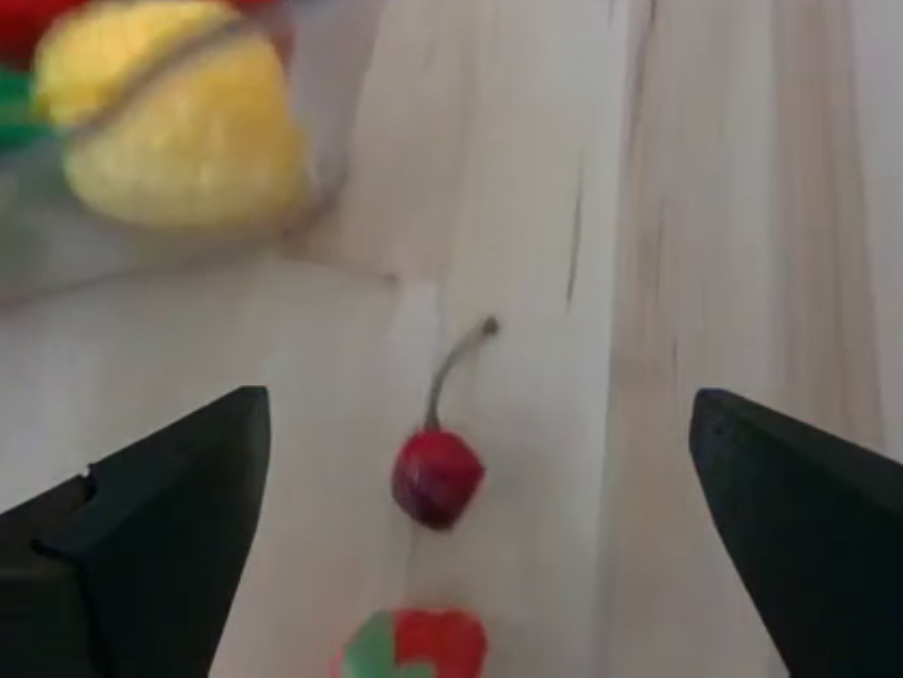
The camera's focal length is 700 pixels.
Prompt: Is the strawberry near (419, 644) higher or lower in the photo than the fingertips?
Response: lower

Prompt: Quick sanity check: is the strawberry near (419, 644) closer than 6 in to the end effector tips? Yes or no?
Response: yes

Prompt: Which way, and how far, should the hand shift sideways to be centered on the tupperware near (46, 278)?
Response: left: 4.0 in

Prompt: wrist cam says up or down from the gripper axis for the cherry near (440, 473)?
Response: down

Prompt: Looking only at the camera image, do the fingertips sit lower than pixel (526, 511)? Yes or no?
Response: no

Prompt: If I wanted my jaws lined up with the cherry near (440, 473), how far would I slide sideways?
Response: left: 0.2 in

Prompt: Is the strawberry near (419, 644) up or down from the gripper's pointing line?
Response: down

